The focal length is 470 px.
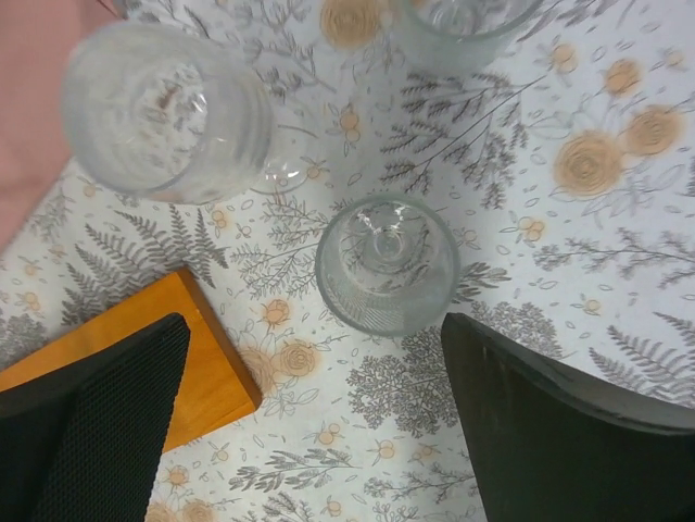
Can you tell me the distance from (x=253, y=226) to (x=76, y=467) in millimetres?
270

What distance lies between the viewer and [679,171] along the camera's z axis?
0.309 meters

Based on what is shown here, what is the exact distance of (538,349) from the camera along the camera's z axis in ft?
1.105

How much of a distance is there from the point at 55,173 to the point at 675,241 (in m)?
0.441

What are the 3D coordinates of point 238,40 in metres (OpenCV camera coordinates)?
(-0.076, -0.153, 0.322)

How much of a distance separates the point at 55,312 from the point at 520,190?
0.372 meters

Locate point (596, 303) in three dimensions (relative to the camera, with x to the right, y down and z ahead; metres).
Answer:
(0.168, 0.029, 0.327)

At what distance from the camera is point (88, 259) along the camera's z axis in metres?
0.362

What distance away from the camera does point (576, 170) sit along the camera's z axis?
31.5cm

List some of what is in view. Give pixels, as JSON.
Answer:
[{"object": "clear wine glass", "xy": [387, 264]}]

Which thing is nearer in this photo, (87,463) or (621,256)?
(87,463)

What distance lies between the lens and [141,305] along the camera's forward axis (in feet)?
1.116

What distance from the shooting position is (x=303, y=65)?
0.321 metres

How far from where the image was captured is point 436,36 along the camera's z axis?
220mm

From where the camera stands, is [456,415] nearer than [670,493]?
No

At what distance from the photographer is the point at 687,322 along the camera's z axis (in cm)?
32.3

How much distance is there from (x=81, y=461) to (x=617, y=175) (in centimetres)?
33.3

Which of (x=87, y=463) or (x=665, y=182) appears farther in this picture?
(x=665, y=182)
